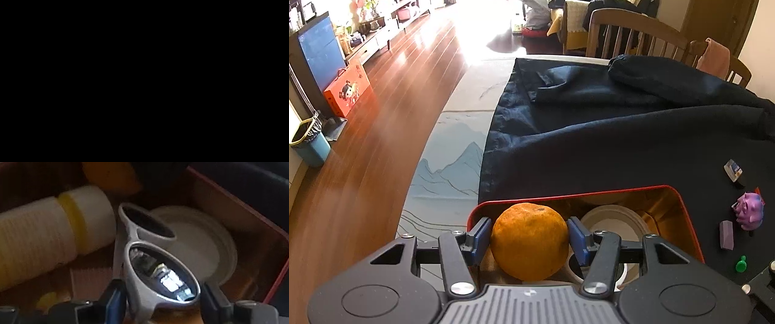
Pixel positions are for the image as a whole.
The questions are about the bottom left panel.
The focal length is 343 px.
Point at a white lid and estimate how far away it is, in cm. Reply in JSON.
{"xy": [203, 240], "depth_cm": 26.0}
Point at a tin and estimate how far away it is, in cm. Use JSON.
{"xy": [281, 249], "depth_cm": 24.0}
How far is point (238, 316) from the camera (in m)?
0.100
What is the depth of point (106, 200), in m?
0.235
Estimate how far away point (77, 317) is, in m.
0.087
